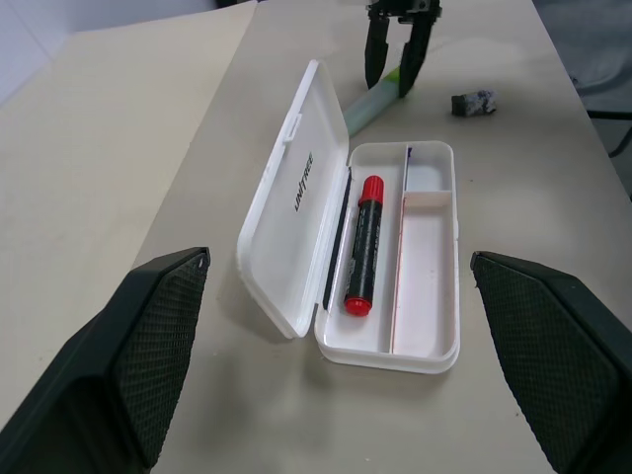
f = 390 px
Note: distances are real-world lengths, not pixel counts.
how far away is pixel (597, 49) from pixel (380, 184)
roughly 0.899 m
Please tell me the depth of pixel (455, 197) as seen from the camera.
I'd say 0.265 m.
In this picture, how far from the camera is pixel (315, 343)?
Depth: 0.232 m.
Compare the depth of pixel (541, 394) and pixel (597, 49). Which is farther?
That would be pixel (597, 49).
does the camera sit more than 0.1 m from pixel (380, 184)
yes
dist pixel (455, 197) to pixel (541, 394)?
Roughly 0.207 m in a straight line.
